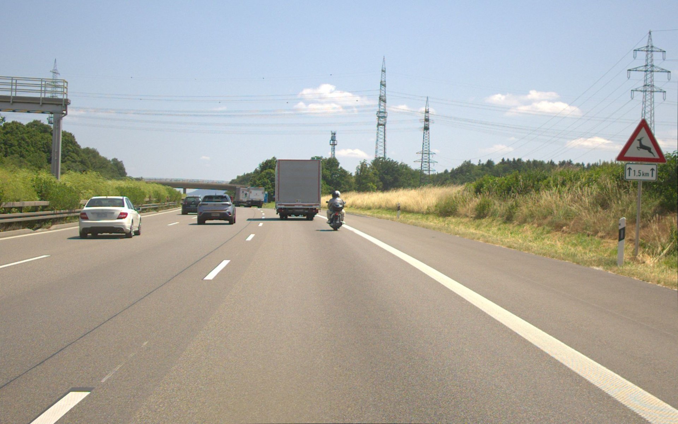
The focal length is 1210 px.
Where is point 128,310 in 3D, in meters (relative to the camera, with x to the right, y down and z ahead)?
(-2.65, 1.29, 15.35)

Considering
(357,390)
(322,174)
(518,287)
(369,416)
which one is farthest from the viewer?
(322,174)

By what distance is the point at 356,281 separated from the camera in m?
20.3

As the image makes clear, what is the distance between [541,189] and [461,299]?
1598 inches

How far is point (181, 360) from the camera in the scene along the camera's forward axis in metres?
11.0

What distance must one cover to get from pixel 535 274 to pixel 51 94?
44296 millimetres

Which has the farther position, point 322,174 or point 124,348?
point 322,174

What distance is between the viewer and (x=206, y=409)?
8392mm

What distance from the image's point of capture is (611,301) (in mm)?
16923

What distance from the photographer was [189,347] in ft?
38.8

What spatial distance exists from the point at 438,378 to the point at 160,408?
8.11 ft

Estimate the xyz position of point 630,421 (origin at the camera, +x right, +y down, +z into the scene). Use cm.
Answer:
(197, 143, 814)

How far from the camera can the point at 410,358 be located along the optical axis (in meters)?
11.2

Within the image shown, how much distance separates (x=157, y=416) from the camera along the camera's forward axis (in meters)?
8.21

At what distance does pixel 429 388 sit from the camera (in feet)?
30.8

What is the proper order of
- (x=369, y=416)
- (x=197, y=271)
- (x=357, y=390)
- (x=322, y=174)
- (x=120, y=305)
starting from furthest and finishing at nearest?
(x=322, y=174)
(x=197, y=271)
(x=120, y=305)
(x=357, y=390)
(x=369, y=416)

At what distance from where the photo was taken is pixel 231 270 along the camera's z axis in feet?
75.0

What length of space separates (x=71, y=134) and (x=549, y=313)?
50268 mm

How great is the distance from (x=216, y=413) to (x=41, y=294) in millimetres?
9921

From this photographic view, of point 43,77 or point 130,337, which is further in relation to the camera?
point 43,77

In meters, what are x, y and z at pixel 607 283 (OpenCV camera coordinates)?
(4.53, 1.25, 20.22)

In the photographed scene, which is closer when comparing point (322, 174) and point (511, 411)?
point (511, 411)

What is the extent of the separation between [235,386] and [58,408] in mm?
1489
